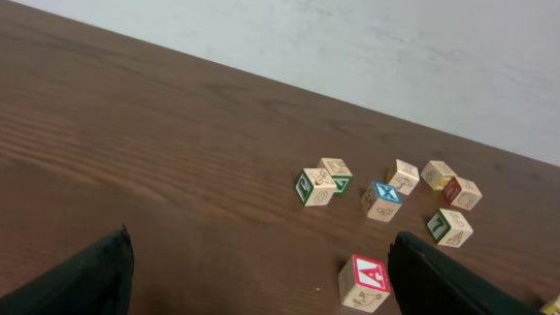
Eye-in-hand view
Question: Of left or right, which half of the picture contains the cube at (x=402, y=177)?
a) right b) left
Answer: a)

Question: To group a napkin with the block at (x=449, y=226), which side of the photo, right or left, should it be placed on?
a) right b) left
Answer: a)

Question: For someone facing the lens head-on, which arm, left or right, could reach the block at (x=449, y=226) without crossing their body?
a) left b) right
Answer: a)

